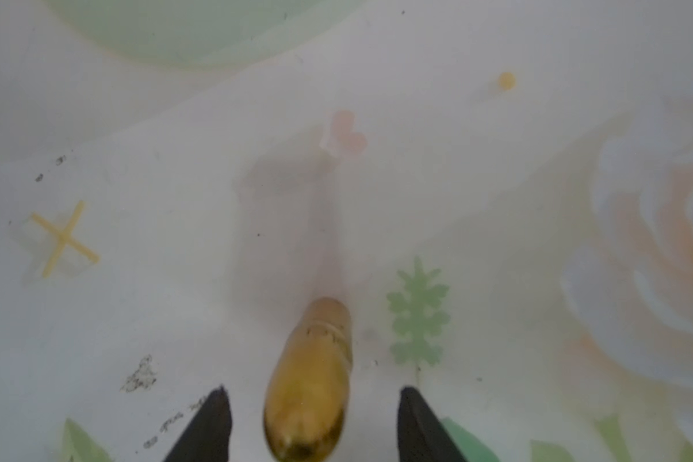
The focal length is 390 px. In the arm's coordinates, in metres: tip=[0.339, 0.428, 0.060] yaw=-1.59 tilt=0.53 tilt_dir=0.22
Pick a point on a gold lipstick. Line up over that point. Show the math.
Gold lipstick: pixel (311, 362)
Spot straight below the gripper: (315, 404)
Gap right in the image ≈ 0.000 m
Gap up in the image ≈ 0.012 m
Image right, in the arm's axes = (cos(yaw), sin(yaw)) = (cos(-1.59), sin(-1.59)) = (-0.019, -1.000)
Image up, in the arm's axes = (-sin(yaw), cos(yaw)) = (1.000, -0.019)
Move = gap right × image right + gap up × image up = 0.000 × (-0.019, -1.000) + 0.012 × (1.000, -0.019) = (0.012, 0.000) m
New position = tip + move = (0.339, 0.428) + (0.012, 0.000) = (0.351, 0.428) m
Length of the move = √(0.012² + 0.000²) = 0.012 m
Lined up before moving (within 0.02 m)? 0.012 < 0.02, so yes
